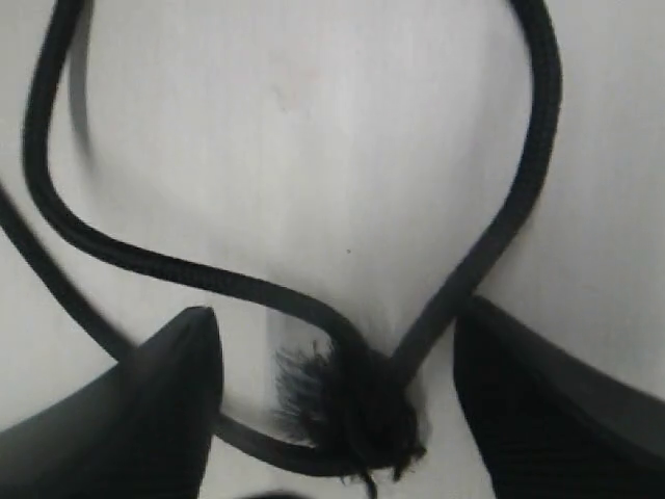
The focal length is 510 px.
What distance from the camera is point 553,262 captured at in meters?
0.137

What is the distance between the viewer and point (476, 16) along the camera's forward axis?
0.133 metres

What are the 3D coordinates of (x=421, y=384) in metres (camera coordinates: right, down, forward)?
(0.027, 0.046, 0.150)

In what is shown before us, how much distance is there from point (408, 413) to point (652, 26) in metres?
0.119

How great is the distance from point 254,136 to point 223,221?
2.9 cm

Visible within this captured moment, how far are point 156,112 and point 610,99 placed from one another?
0.128m

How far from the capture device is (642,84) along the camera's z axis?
0.126 metres

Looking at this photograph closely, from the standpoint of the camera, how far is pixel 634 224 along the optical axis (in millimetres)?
130

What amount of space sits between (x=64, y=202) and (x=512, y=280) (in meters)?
0.146

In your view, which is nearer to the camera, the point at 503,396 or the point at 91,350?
the point at 503,396

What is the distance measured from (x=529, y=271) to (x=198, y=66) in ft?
0.368

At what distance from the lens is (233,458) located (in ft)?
0.558

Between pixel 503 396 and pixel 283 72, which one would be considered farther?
pixel 283 72

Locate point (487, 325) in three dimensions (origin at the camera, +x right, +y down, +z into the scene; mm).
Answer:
(33, 21, 109)

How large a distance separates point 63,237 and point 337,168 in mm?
89

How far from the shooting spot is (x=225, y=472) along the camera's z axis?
171mm

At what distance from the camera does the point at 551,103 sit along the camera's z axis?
0.429ft

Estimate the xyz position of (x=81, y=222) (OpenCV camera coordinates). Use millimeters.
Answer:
(-79, -1, 164)

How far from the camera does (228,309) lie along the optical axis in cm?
16.4

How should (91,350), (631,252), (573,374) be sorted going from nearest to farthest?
(573,374)
(631,252)
(91,350)

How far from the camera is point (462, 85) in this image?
13.6 cm

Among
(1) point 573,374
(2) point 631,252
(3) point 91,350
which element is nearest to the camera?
(1) point 573,374

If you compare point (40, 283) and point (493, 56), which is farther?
point (40, 283)
